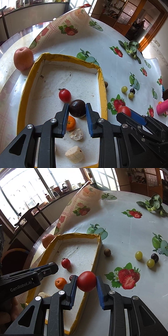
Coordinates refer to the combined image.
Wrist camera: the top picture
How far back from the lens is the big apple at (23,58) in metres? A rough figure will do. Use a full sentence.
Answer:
Seen from the camera, the big apple at (23,58) lies at a depth of 0.16 meters.
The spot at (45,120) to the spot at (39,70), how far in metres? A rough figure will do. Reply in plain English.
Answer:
Straight-line distance, the spot at (45,120) to the spot at (39,70): 0.13 meters.
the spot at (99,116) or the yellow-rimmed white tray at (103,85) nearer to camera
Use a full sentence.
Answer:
Between the spot at (99,116) and the yellow-rimmed white tray at (103,85), the lens is nearest to the spot at (99,116).
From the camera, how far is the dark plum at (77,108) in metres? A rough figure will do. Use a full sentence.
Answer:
The dark plum at (77,108) lies at roughly 0.11 meters from the camera.
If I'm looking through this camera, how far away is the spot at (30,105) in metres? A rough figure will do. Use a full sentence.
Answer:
The camera sees the spot at (30,105) at a depth of 0.16 meters.
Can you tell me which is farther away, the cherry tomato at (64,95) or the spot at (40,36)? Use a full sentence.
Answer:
Between the spot at (40,36) and the cherry tomato at (64,95), the one that lies farther from the camera is the spot at (40,36).
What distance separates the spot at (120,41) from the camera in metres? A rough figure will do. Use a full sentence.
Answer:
The distance between the camera and the spot at (120,41) comes out to 0.41 meters.
